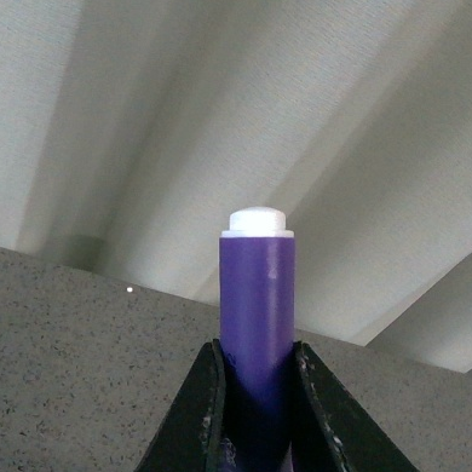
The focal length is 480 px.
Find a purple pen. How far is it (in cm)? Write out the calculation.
Location: (258, 242)
Edge pixels: (227, 375), (289, 376)
Span in the image = √((289 − 227)² + (376 − 375)²) = 62 px
Actual span ≈ 1.1 cm
Distance from the camera = focal length × actual span / span in the image = 480 × 1.1 / 62 = 8.5 cm
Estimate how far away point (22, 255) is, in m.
0.335
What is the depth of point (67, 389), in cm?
27.9
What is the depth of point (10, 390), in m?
0.263
